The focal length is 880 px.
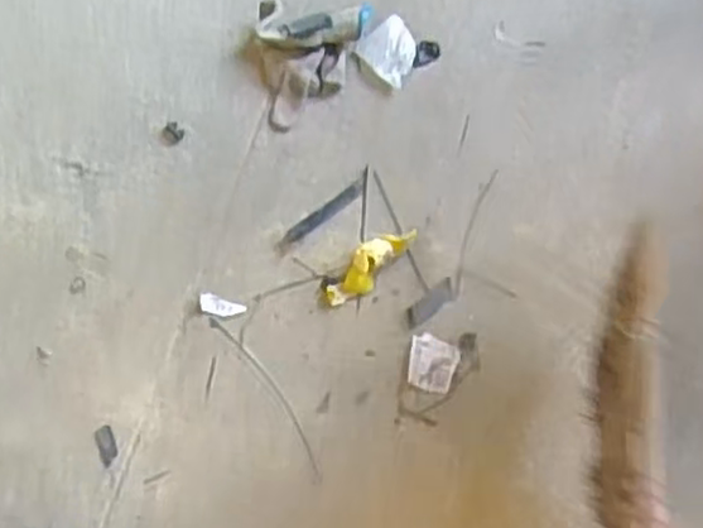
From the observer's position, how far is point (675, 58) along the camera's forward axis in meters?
1.120

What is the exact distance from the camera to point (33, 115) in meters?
1.055

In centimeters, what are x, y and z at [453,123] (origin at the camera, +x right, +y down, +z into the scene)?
(12.7, -17.4, 109.2)

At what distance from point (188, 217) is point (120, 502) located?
0.340 m

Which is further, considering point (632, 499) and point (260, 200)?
point (260, 200)

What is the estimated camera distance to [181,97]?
1067 mm

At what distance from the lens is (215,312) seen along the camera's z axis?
1051 mm

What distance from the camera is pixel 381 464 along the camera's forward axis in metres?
1.063

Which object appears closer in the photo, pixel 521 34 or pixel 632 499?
pixel 632 499

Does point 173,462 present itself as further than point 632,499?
Yes

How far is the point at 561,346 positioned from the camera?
3.497ft

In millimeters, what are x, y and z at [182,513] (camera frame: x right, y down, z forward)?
(-199, 294, 1044)

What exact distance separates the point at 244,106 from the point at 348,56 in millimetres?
141

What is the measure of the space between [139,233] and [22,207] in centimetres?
13.8

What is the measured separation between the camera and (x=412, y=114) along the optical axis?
108.5 centimetres

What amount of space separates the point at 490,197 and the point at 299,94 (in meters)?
0.265

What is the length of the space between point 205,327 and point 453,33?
0.474 m

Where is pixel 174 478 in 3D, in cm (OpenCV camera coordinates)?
(-20.8, 25.2, 104.3)

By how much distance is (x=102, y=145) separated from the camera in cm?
105.8

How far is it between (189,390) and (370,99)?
0.412 metres

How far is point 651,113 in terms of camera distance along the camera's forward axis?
43.88 inches
